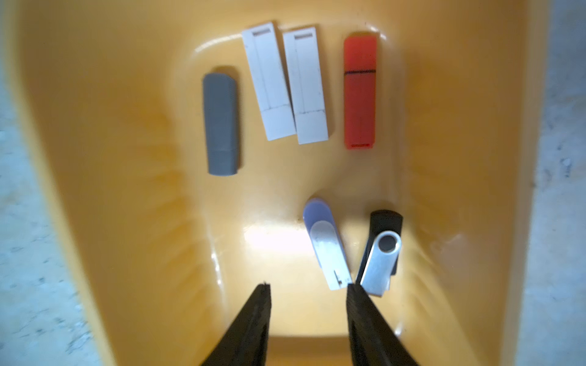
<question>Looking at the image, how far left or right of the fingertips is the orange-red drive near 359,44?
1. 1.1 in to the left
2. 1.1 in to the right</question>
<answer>2</answer>
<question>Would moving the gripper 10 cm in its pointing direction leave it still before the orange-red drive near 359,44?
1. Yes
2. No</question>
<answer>2</answer>
